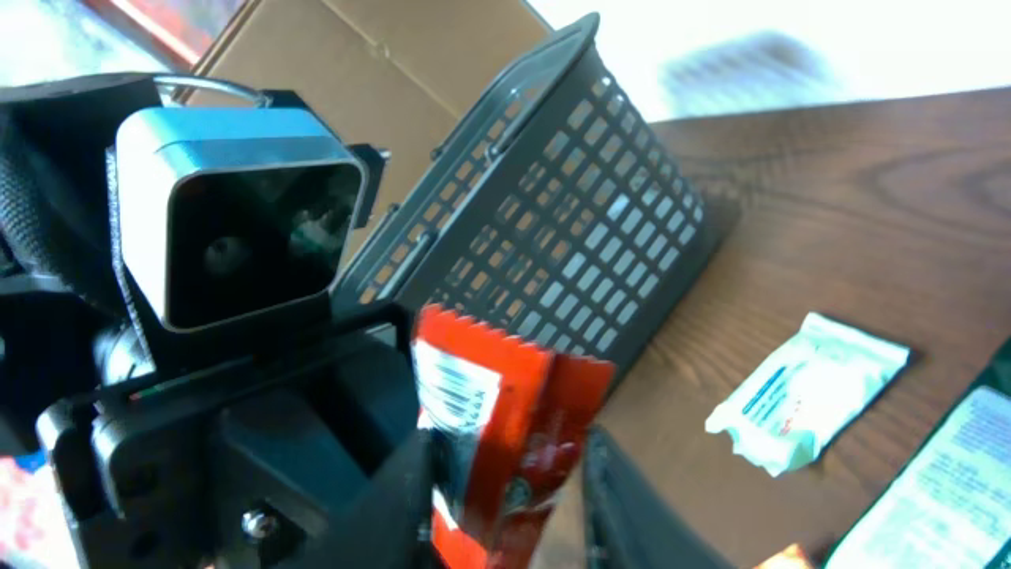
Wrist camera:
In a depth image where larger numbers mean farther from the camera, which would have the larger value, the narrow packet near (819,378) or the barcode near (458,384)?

The narrow packet.

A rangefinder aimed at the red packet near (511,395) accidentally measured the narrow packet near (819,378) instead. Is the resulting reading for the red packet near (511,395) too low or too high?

Too high.

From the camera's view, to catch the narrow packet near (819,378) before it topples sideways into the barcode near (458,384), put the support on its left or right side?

Left.

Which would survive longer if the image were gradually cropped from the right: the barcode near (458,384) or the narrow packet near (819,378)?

The barcode.

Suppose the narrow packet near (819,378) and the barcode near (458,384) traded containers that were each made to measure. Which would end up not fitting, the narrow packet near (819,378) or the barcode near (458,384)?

The narrow packet.

